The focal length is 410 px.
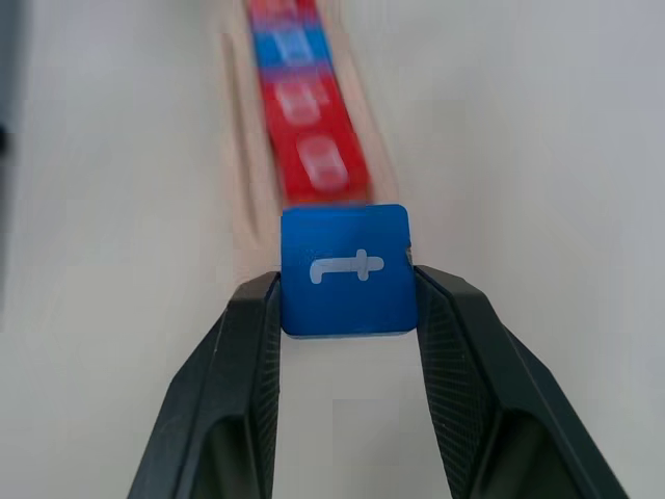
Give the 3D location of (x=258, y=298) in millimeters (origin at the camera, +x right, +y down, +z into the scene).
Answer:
(-13, 9, 78)

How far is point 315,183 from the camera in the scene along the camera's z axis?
0.143m

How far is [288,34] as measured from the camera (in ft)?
0.579

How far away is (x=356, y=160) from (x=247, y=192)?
42 millimetres

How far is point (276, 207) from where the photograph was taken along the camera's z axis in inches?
5.77

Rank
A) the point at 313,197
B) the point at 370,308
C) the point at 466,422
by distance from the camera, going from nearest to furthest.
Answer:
1. the point at 466,422
2. the point at 370,308
3. the point at 313,197

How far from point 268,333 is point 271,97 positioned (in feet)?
0.385

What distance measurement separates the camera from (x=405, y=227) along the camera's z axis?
99mm

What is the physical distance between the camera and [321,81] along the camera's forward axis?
164mm

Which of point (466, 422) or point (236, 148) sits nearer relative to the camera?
point (466, 422)

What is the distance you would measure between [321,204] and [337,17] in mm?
102

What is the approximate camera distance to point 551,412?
2.27 inches

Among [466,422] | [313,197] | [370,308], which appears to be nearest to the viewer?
[466,422]

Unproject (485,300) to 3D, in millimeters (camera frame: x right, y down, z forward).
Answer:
(28, 9, 73)

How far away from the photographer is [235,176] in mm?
156

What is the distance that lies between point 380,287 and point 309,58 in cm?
11.8

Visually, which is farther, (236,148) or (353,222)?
(236,148)

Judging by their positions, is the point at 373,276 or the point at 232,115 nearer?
the point at 373,276

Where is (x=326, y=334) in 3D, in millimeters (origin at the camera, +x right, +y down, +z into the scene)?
(0, 19, 92)

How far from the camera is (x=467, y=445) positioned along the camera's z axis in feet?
0.213

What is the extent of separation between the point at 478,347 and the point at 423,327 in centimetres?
2.5

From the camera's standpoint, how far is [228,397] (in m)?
0.060

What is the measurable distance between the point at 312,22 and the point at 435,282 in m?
0.146
